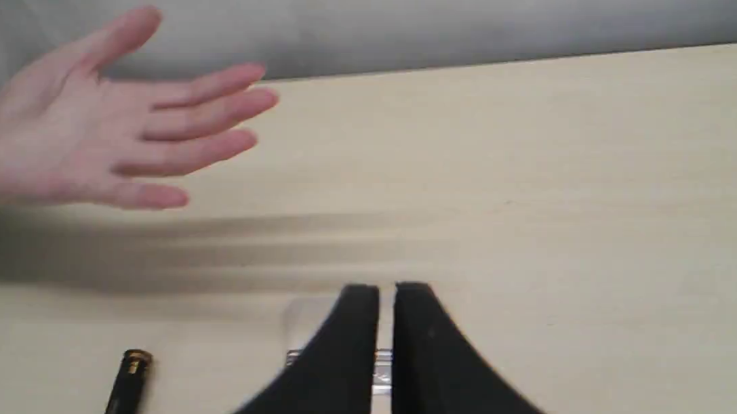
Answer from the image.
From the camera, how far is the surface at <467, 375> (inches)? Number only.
3
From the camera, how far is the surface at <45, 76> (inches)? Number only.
13
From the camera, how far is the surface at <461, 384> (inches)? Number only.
3
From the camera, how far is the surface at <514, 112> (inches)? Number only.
19
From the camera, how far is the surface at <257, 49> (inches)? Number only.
22
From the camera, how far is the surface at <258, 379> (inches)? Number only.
15
